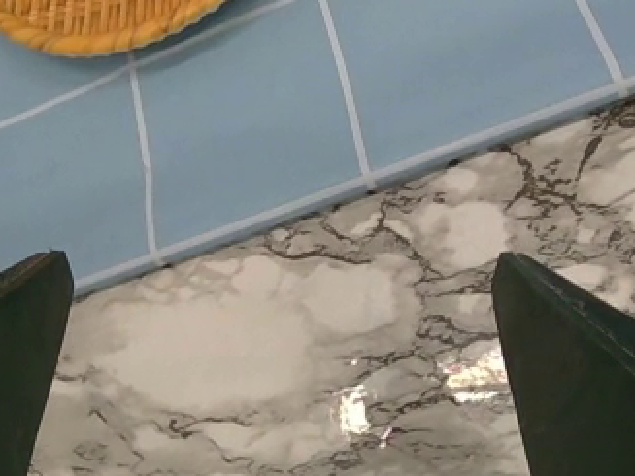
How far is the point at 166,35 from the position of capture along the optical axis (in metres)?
0.271

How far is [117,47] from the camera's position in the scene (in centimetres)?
27.6

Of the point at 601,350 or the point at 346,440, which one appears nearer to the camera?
the point at 601,350

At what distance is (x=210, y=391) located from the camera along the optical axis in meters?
0.264

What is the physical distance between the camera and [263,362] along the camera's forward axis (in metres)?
0.259

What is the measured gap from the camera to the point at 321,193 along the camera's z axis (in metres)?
0.257

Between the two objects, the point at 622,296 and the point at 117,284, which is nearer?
the point at 622,296

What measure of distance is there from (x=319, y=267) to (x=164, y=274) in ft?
0.199

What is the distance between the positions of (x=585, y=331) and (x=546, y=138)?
0.483ft

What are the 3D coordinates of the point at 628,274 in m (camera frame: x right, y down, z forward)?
(0.091, 0.011, 0.224)

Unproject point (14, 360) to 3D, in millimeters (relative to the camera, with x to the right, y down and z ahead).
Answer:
(-50, 20, 125)

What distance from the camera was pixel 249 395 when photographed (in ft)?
0.850

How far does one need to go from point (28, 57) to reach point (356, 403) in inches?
8.05

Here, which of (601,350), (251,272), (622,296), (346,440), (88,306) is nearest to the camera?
(601,350)

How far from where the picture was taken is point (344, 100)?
0.864 ft

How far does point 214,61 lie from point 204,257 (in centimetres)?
7.6

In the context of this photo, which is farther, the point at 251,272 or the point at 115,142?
the point at 115,142

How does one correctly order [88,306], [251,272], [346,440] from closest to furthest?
[346,440]
[251,272]
[88,306]

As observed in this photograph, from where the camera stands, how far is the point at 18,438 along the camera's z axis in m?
0.128

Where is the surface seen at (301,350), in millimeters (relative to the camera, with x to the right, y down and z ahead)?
(-5, 37, 255)

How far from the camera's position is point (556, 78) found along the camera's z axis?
0.775 ft

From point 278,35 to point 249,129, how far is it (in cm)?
3.8

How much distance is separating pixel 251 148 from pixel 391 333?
83 millimetres
